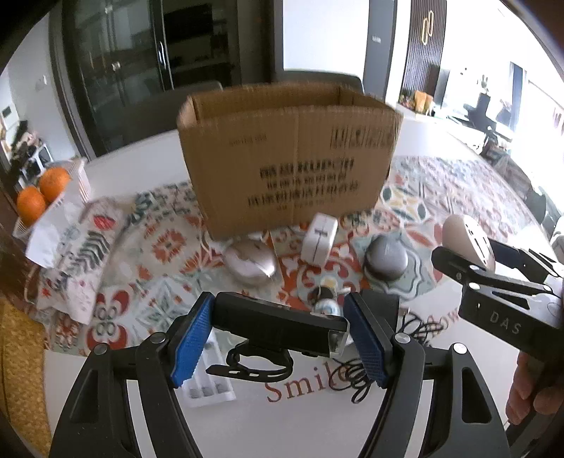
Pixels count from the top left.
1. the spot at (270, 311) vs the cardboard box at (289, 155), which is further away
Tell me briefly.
The cardboard box at (289, 155), I'd say.
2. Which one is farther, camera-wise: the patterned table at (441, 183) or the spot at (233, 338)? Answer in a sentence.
The farther one is the patterned table at (441, 183).
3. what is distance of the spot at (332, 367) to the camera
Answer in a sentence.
The depth is 17.5 cm.
